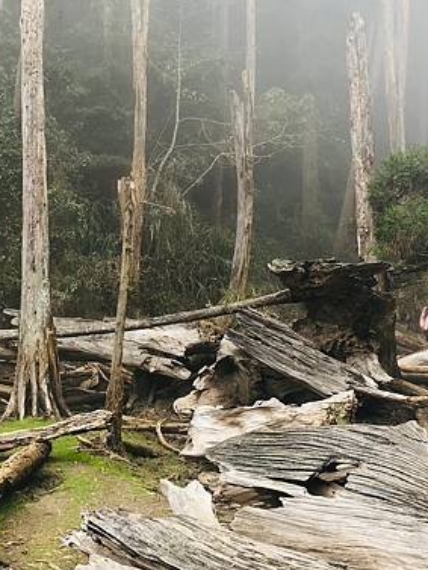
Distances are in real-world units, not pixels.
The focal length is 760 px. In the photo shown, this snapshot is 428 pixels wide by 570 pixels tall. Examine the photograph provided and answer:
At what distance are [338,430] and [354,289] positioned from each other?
160 inches

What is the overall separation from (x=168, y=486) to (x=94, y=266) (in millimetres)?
9542

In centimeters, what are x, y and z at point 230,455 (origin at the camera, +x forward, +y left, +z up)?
(483, -10, -106)

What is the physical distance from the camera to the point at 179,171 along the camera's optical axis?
1812cm

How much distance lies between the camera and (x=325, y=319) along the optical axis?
8.64 metres

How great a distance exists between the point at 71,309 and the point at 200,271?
2806 millimetres

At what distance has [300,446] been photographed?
4491 millimetres

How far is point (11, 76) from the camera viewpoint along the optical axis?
16.7 meters

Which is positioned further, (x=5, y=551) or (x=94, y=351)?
(x=94, y=351)

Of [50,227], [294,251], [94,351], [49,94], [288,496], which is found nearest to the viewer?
[288,496]

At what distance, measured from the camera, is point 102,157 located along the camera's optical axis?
1756cm

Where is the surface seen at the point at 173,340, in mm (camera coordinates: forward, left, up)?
(9540, 511, -693)

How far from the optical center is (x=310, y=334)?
860 centimetres

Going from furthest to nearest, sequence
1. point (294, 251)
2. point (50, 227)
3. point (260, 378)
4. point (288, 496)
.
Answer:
1. point (294, 251)
2. point (50, 227)
3. point (260, 378)
4. point (288, 496)

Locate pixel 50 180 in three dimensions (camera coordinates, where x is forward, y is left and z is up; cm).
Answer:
(1486, 323, 206)

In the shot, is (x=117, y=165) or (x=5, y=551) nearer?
(x=5, y=551)

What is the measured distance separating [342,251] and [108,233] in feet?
22.4

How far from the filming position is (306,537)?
3542 millimetres

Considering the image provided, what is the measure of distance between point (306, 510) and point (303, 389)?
4.20m

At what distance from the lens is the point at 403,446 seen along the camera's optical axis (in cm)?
433

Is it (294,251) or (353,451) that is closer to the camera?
(353,451)

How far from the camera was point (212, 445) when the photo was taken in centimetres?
585

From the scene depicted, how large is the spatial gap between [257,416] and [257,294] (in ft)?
25.6
